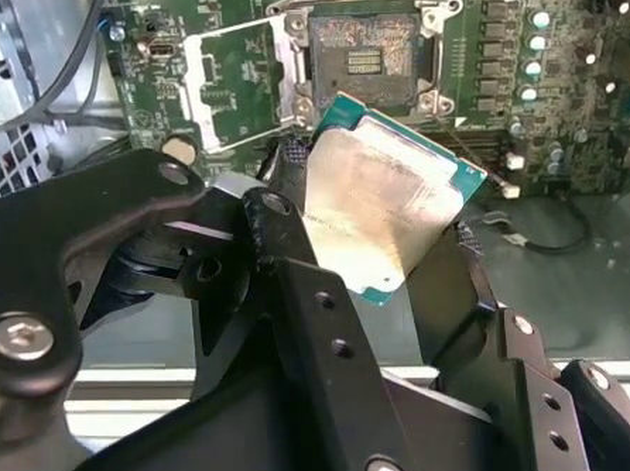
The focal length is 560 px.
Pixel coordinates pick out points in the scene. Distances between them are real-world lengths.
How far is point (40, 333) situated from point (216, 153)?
292 millimetres

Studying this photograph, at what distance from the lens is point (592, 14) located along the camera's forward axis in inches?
11.35

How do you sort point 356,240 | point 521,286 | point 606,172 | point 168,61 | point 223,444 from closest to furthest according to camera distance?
1. point 223,444
2. point 356,240
3. point 521,286
4. point 168,61
5. point 606,172

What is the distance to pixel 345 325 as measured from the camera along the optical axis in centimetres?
8.4

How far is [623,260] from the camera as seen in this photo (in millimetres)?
288

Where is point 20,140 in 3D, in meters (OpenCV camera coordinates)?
(-0.176, -0.057, 0.338)

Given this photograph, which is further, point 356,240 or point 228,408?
point 356,240

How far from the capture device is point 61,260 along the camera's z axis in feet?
0.243

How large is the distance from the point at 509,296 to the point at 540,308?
0.054 feet

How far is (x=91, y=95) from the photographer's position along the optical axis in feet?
1.129

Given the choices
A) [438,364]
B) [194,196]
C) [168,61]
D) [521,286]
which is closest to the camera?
[194,196]

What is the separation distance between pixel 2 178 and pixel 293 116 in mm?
168

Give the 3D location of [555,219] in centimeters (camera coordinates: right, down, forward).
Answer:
(14.6, -1.0, 33.4)

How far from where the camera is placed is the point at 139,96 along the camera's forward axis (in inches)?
12.96

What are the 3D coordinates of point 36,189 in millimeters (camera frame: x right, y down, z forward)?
(-41, -7, 83)

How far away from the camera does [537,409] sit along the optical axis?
87 millimetres

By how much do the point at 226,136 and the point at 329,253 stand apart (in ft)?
0.674

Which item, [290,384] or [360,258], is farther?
[360,258]

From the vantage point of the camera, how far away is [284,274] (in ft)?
0.293

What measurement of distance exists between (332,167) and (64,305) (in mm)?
83

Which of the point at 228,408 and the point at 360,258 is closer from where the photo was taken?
the point at 228,408

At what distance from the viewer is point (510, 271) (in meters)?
0.303

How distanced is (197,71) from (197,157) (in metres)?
0.085
